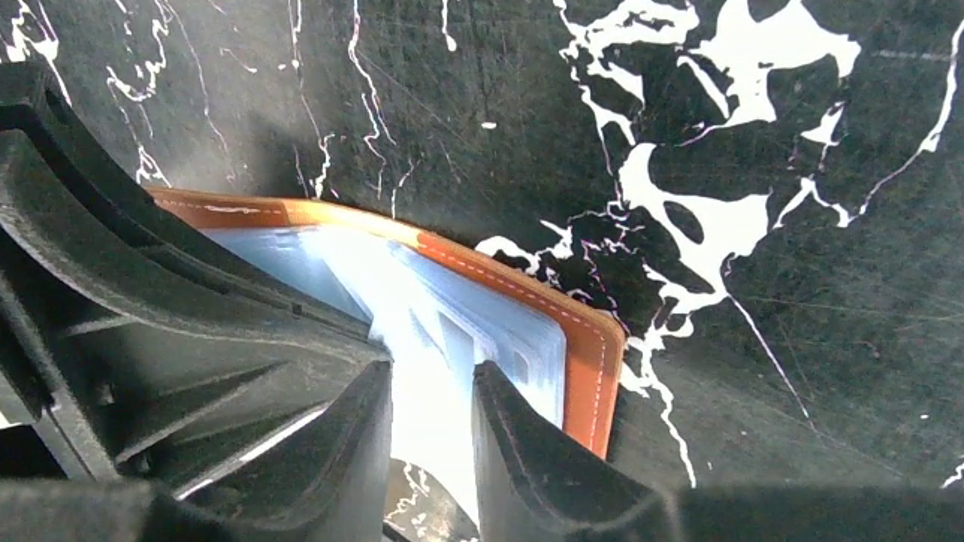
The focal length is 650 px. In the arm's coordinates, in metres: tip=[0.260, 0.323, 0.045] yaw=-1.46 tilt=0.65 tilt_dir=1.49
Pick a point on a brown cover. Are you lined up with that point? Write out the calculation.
Brown cover: pixel (205, 209)
Spot straight below the gripper: (468, 329)
Gap right in the picture ≈ -0.086 m
Gap up in the picture ≈ 0.004 m
Picture right, in the arm's axes = (cos(yaw), sin(yaw)) = (cos(-1.46), sin(-1.46)) = (0.111, -0.994)
Picture up, in the arm's axes = (-sin(yaw), cos(yaw)) = (0.994, 0.111)
Move = gap right * picture right + gap up * picture up = -0.086 * (0.111, -0.994) + 0.004 * (0.994, 0.111) = (-0.006, 0.086) m
Target = tip + move = (0.260, 0.323) + (-0.006, 0.086) = (0.254, 0.409) m
Distance to move = sqrt((-0.006)^2 + 0.086^2) = 0.086 m
Lined up (within 0.02 m)? 0.086 >= 0.02, so no
